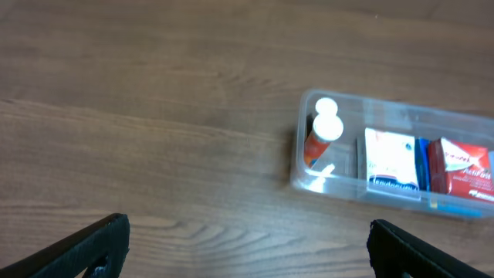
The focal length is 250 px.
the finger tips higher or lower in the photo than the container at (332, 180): Lower
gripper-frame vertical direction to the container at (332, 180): Down
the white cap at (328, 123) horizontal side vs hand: Right
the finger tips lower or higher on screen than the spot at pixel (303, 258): Higher
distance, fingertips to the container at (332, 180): 24 cm
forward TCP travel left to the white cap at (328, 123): 19 cm
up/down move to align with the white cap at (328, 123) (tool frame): 4 cm down
